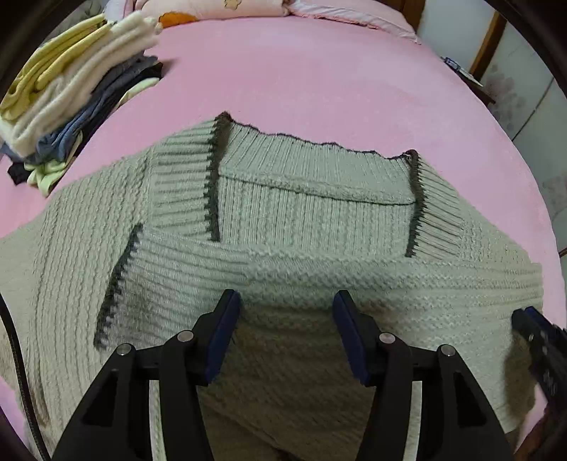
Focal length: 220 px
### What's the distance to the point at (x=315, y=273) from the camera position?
4.0 inches.

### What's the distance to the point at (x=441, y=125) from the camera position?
7.5 inches.

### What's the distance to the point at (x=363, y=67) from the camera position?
9.7 inches.

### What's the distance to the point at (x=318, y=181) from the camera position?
4.9 inches.

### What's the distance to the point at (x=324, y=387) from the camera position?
3.4 inches.

